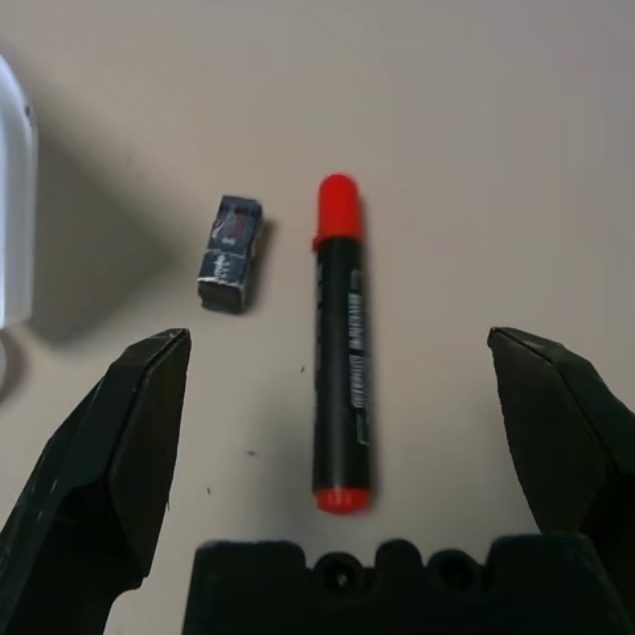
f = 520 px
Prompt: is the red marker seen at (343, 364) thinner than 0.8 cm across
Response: no

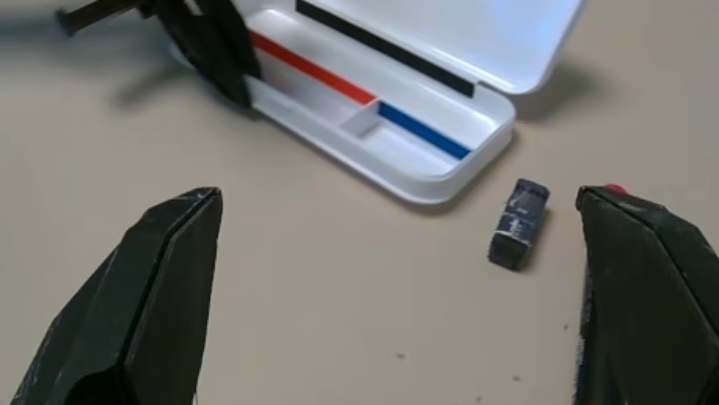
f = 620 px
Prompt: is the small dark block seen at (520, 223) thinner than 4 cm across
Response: yes

